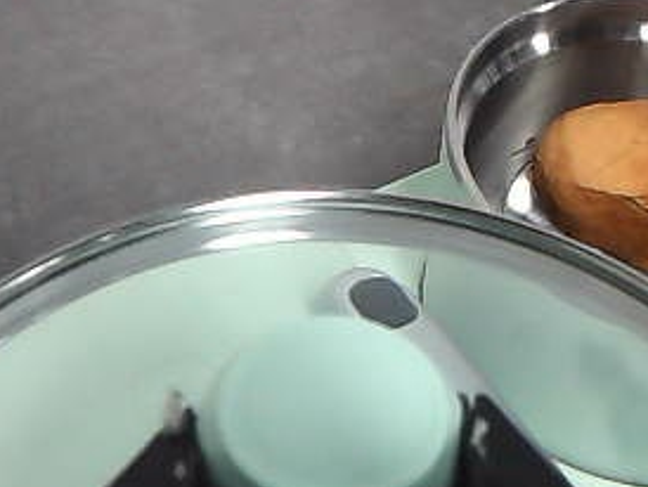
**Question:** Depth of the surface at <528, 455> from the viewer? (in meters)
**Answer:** 0.105 meters.

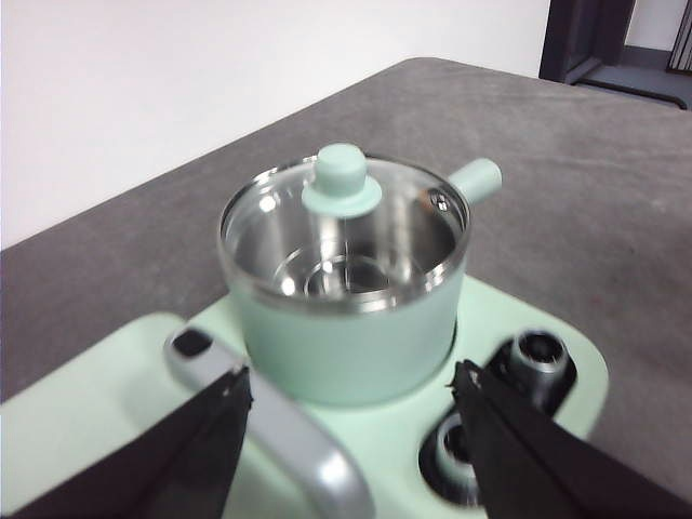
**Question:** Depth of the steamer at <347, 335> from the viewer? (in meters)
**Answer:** 0.266 meters.

